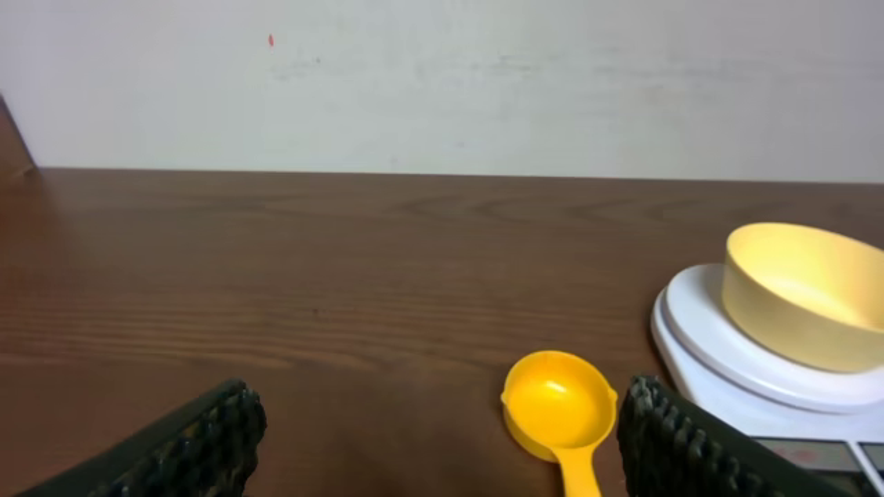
**Question:** Which side of the frame, left or right, is free of the pale yellow bowl at (803, 291)?
A: right B: left
**Answer:** B

**Question:** Should a centred tool travel towards or away from the right side of the frame to grab the pale yellow bowl at (803, 291)?
A: away from B: towards
**Answer:** B

